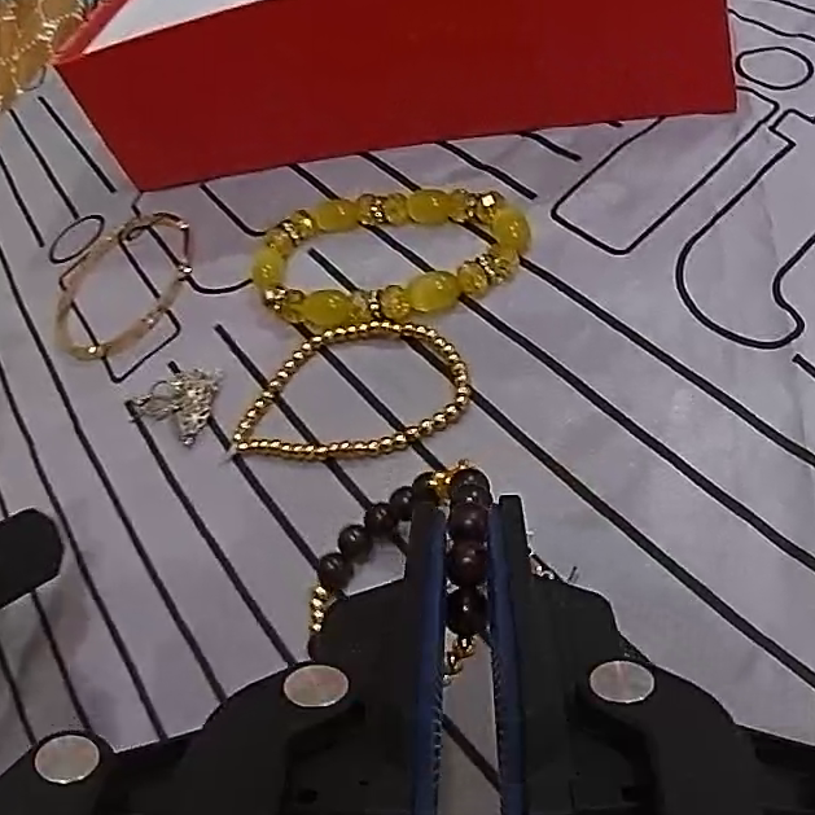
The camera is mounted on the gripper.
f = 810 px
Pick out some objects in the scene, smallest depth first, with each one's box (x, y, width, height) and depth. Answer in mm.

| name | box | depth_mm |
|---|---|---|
| yellow beaded bracelet | [251, 188, 282, 144] | 220 |
| silver jewelry piece | [127, 369, 95, 78] | 221 |

